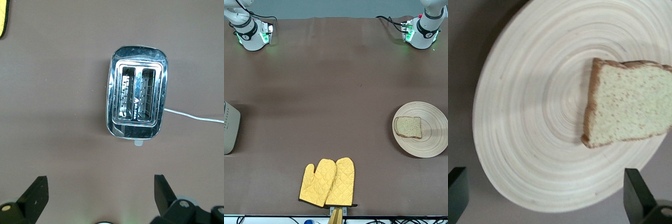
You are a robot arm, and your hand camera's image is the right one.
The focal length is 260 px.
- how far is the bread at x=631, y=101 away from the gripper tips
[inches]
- 8.5in.
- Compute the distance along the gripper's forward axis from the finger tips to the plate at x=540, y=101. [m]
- 0.141m.
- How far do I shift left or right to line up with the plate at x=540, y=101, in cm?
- Left 1.5cm.
